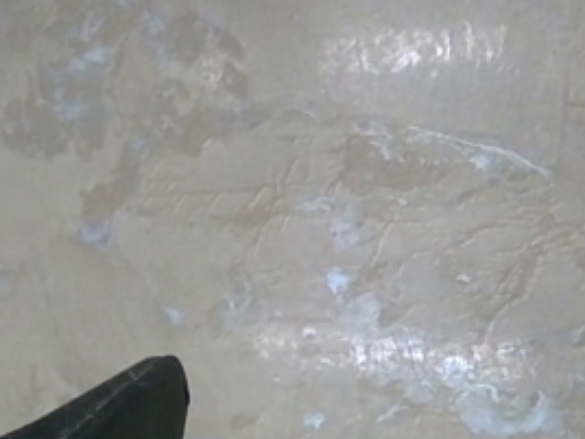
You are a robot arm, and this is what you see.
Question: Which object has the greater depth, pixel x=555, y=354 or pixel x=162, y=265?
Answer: pixel x=162, y=265

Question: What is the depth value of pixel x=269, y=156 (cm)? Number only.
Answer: 30.6

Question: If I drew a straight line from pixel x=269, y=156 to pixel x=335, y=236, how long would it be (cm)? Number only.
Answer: 3.7

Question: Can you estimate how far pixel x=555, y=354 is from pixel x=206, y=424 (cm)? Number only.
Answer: 14.6

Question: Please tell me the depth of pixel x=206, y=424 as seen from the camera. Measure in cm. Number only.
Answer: 33.9

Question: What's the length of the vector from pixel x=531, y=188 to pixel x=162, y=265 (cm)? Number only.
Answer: 15.0

